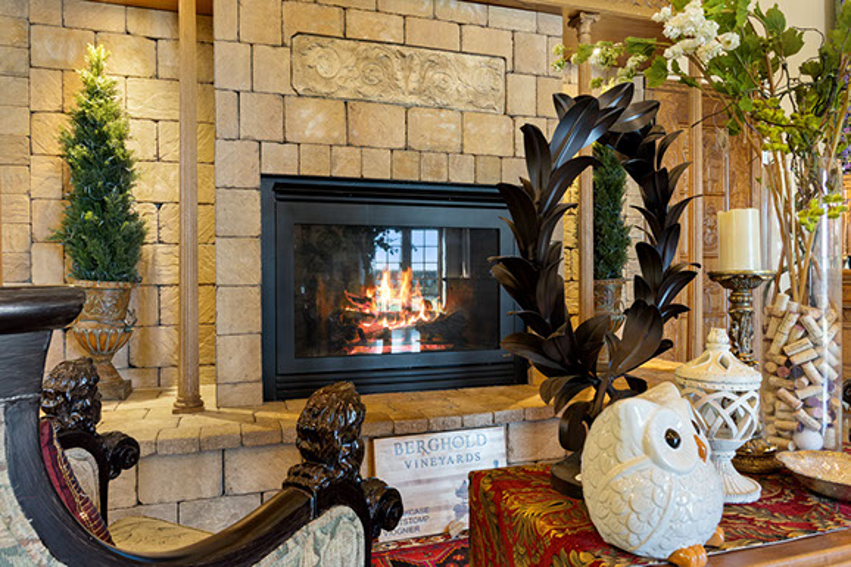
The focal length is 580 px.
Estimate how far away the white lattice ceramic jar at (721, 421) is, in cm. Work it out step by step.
Opposite edges: (702, 351), (761, 494)
Physical span: about 27.3 cm
Span in the image = sqrt((761 - 702)^2 + (494 - 351)^2) = 155 px
Depth = focal length * physical span / span in the image = 580 * 27.3 / 155 = 102.2 cm
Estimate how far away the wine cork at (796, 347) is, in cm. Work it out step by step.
Opposite edges: (784, 352), (810, 341)
Physical span: about 5.6 cm
Span in the image = sqrt((810 - 784)^2 + (352 - 341)^2) = 28 px
Depth = focal length * physical span / span in the image = 580 * 5.6 / 28 = 116.0 cm
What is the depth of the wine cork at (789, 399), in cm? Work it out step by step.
Opposite edges: (776, 391), (802, 407)
Physical span: about 6.1 cm
Span in the image = sqrt((802 - 776)^2 + (407 - 391)^2) = 31 px
Depth = focal length * physical span / span in the image = 580 * 6.1 / 31 = 114.1 cm
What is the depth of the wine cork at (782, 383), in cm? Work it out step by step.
Opposite edges: (767, 381), (794, 384)
Physical span: about 5.5 cm
Span in the image = sqrt((794 - 767)^2 + (384 - 381)^2) = 27 px
Depth = focal length * physical span / span in the image = 580 * 5.5 / 27 = 118.1 cm
